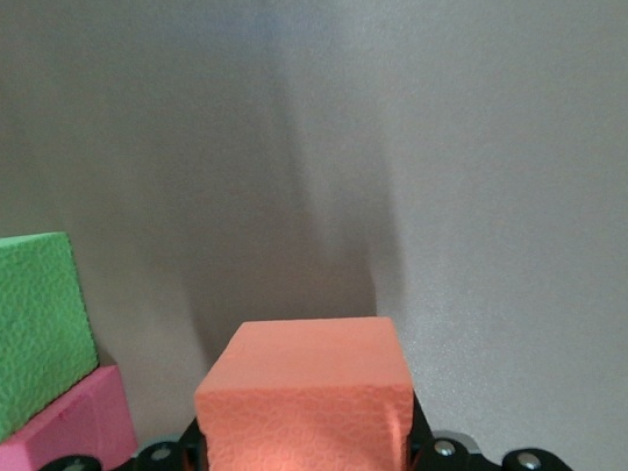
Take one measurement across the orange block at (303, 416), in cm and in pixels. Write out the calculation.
Real span ≈ 5.7 cm
Endpoints: (198, 416), (411, 416)
Apparent span = 411 - 198 = 213 px
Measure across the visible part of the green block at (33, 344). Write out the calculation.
Real span ≈ 6.4 cm
Endpoints: (33, 235), (33, 414)
Apparent span = 414 - 235 = 179 px
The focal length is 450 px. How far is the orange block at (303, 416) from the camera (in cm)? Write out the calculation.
Distance from the camera = focal length * real span / apparent span = 450 * 5.7 / 213 = 12.0 cm
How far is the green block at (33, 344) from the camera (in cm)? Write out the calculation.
Distance from the camera = focal length * real span / apparent span = 450 * 6.4 / 179 = 16.1 cm
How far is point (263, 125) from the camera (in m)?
0.186
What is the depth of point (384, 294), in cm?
19.6
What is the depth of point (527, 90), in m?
0.188
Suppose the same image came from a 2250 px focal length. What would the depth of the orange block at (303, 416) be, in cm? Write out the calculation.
Distance from the camera = focal length * real span / apparent span = 2250 * 5.7 / 213 = 60.2 cm
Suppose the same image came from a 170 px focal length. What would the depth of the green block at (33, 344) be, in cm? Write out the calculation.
Distance from the camera = focal length * real span / apparent span = 170 * 6.4 / 179 = 6.1 cm
